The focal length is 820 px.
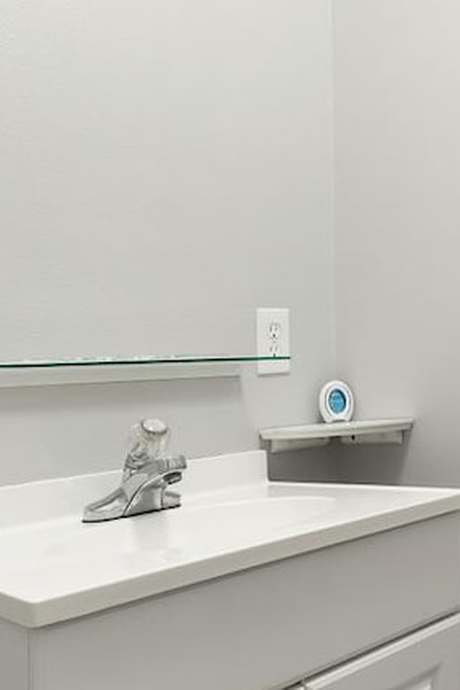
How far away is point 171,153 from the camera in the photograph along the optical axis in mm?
1521

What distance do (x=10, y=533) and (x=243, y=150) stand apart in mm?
849

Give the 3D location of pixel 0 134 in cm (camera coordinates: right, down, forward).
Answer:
(-35, -32, 130)

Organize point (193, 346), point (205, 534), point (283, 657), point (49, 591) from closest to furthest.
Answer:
point (49, 591) < point (283, 657) < point (205, 534) < point (193, 346)

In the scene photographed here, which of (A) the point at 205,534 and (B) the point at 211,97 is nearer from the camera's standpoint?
(A) the point at 205,534

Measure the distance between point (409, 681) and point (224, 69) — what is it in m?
1.15

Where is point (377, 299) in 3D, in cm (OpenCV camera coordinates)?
(31, -9, 172)

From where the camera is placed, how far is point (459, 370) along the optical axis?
1560 millimetres

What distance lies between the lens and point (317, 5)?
1807mm

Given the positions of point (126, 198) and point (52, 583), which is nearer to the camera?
point (52, 583)

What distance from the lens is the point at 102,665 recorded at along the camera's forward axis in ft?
2.83

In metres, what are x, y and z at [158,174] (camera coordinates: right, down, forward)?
(-0.12, -0.31, 1.50)

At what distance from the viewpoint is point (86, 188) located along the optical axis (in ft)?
4.59

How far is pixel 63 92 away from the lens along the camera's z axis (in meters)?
1.38

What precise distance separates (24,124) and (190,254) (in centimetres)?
37

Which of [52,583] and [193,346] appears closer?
[52,583]

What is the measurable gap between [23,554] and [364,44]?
49.2 inches

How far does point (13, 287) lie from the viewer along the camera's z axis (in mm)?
1303

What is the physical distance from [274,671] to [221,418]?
24.4 inches

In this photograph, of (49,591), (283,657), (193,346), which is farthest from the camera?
(193,346)

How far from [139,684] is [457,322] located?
951 millimetres

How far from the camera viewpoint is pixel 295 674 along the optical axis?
105 centimetres

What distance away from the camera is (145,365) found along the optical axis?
144 centimetres
